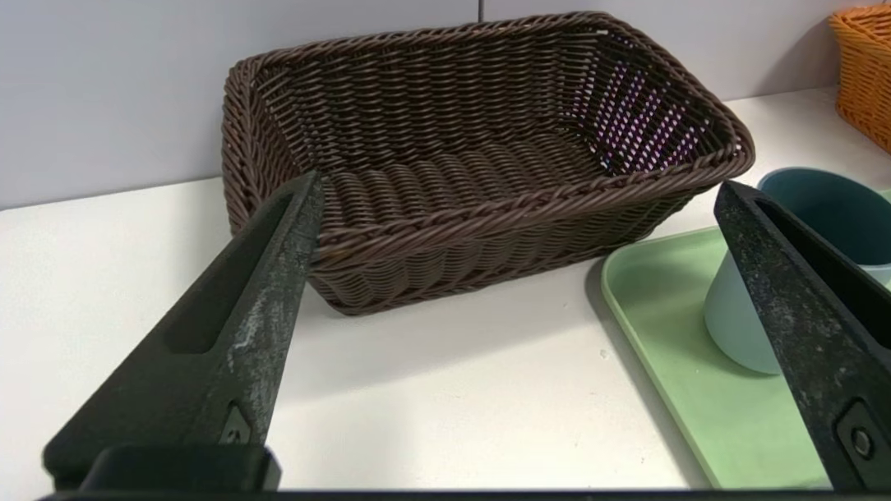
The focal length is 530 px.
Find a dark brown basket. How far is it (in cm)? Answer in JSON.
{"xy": [478, 156], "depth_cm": 43.5}
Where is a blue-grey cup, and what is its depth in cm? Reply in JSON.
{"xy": [736, 316], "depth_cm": 28.9}
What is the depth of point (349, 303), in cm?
31.2
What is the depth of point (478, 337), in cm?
32.3
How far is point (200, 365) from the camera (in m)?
0.072
